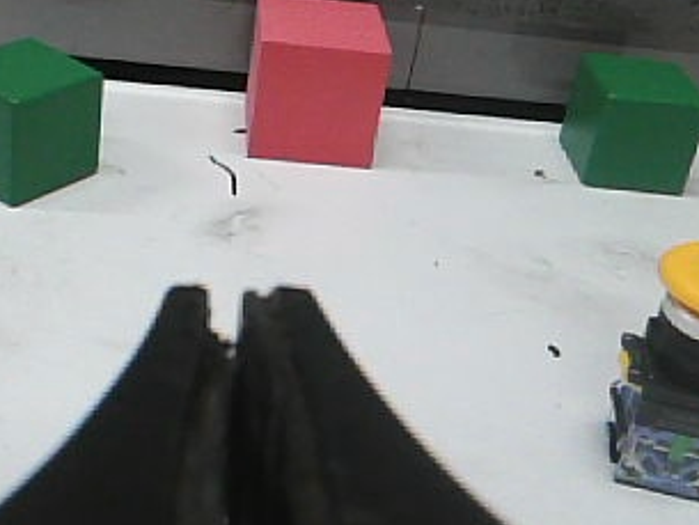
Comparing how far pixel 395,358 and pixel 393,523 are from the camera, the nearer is pixel 393,523.
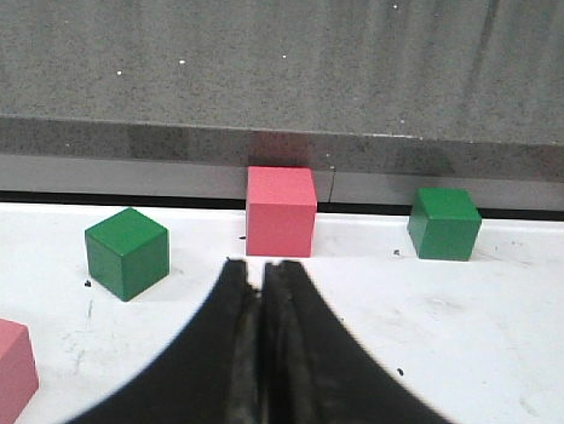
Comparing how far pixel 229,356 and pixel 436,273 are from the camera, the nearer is pixel 229,356.
